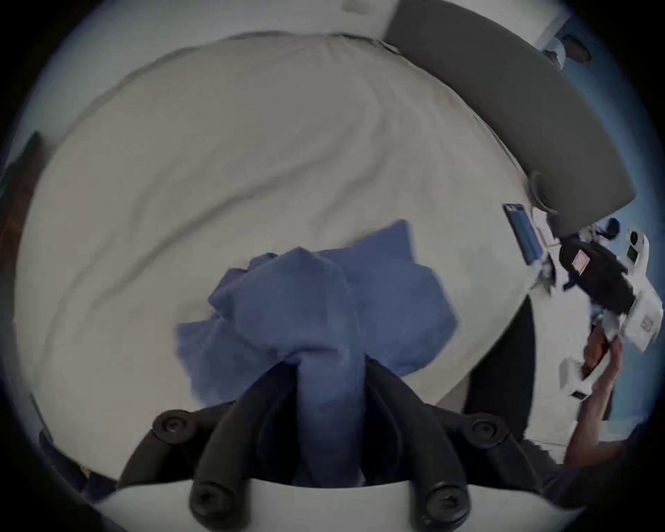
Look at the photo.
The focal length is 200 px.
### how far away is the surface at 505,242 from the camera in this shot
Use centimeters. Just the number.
32.3

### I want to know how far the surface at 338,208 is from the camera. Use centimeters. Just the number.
22.9

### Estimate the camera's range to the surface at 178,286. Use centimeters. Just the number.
16.0

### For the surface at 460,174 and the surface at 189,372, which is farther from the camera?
surface at 460,174

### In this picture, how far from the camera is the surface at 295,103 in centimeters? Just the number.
27.3

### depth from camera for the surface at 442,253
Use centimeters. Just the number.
25.4

